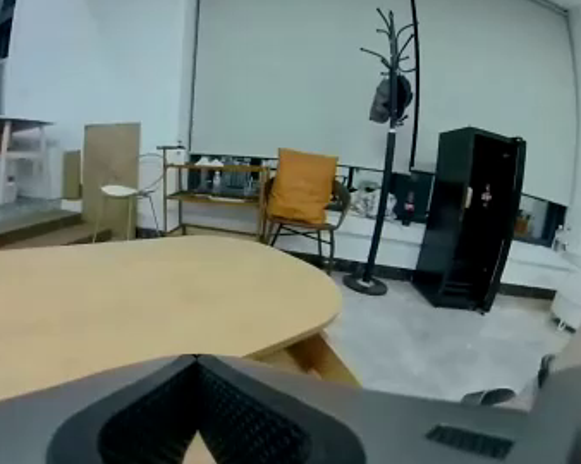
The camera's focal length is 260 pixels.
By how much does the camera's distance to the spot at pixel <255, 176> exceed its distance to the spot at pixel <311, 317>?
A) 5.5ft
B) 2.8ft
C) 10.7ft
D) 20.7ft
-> A
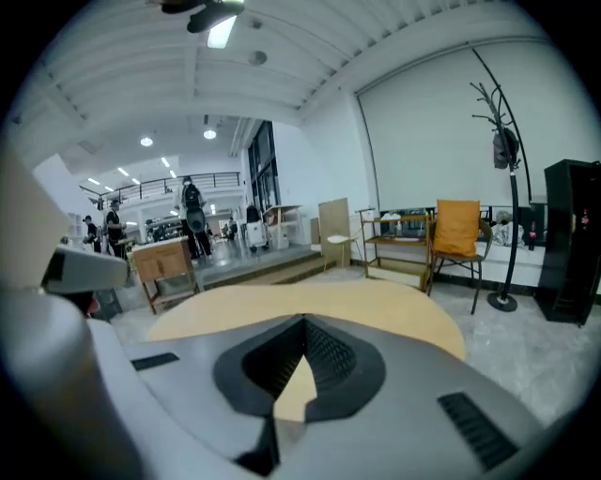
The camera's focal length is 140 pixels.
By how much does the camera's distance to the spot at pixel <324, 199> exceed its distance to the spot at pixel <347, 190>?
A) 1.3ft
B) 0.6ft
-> A
